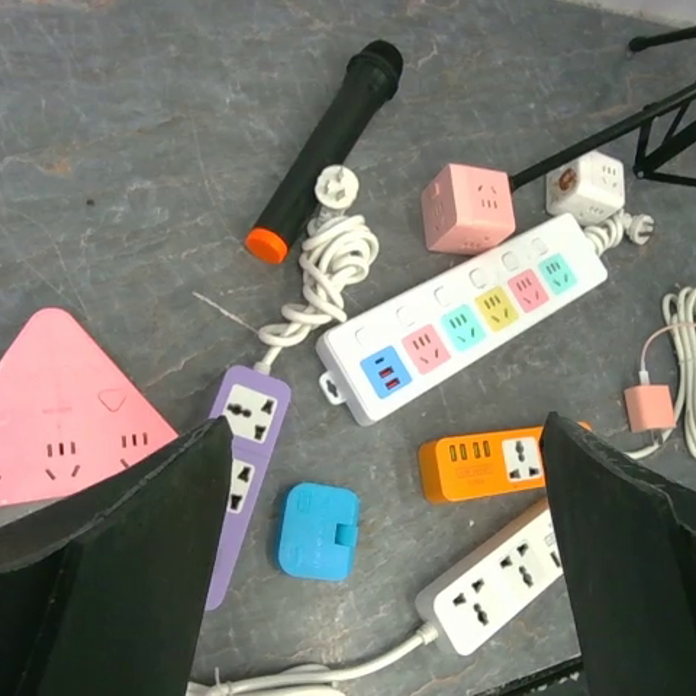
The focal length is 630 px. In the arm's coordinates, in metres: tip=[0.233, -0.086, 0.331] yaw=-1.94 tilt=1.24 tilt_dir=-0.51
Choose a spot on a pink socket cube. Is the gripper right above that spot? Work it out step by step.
Pink socket cube: at (464, 203)
Going straight down, the gripper lands at: (211, 521)
Offset right in the picture ≈ 0.177 m
Offset up in the picture ≈ 0.259 m
Picture right, in the arm's axes = (cos(yaw), sin(yaw)) = (cos(-1.94), sin(-1.94)) = (-0.361, -0.933)
Picture up, in the arm's axes = (-sin(yaw), cos(yaw)) = (0.933, -0.361)
Move = offset right · picture right + offset up · picture up = 0.177 · (-0.361, -0.933) + 0.259 · (0.933, -0.361) = (0.178, -0.259) m
New position = tip + move = (0.233, -0.086) + (0.178, -0.259) = (0.411, -0.345) m
Length of the move = √(0.178² + (-0.259)²) = 0.314 m
Lined up (within 0.02 m)? 0.314 ≥ 0.02, so no
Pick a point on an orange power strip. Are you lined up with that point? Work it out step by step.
Orange power strip: at (482, 464)
Going straight down, the gripper lands at: (211, 521)
Offset right in the picture ≈ 0.202 m
Offset up in the picture ≈ 0.047 m
Picture right, in the arm's axes = (cos(yaw), sin(yaw)) = (cos(-1.94), sin(-1.94)) = (-0.361, -0.933)
Picture up, in the arm's axes = (-sin(yaw), cos(yaw)) = (0.933, -0.361)
Move = offset right · picture right + offset up · picture up = 0.202 · (-0.361, -0.933) + 0.047 · (0.933, -0.361) = (-0.029, -0.205) m
New position = tip + move = (0.233, -0.086) + (-0.029, -0.205) = (0.204, -0.291) m
Length of the move = √((-0.029)² + (-0.205)²) = 0.207 m
Lined up (within 0.02 m)? 0.207 ≥ 0.02, so no
